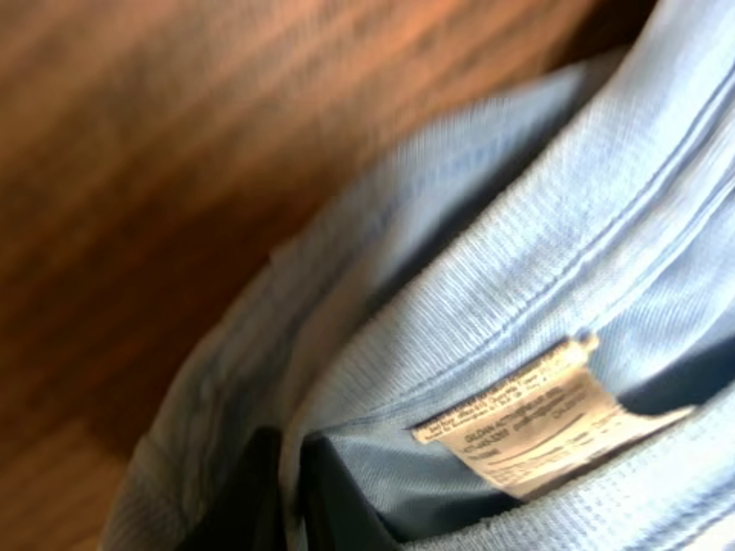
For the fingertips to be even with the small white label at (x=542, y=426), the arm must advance 1.0 centimeters.
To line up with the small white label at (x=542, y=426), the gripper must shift right.
